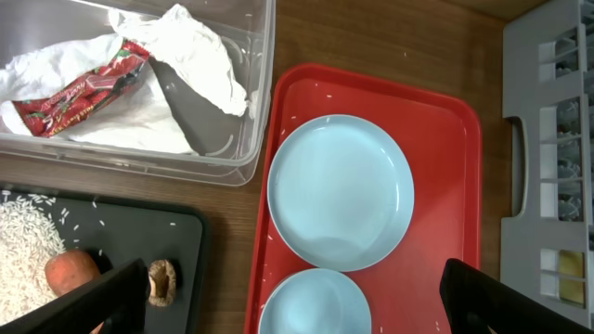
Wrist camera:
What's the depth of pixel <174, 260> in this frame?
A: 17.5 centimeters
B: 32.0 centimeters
B
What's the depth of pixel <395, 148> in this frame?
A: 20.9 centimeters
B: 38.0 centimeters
B
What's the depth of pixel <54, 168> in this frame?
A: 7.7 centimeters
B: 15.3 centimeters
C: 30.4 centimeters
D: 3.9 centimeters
C
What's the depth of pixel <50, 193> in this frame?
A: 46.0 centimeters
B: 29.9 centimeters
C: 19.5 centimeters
B
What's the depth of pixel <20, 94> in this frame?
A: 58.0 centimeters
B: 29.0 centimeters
B
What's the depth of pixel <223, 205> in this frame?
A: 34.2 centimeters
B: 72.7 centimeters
A
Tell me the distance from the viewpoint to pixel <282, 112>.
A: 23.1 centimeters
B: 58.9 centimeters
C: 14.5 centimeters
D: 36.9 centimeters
D
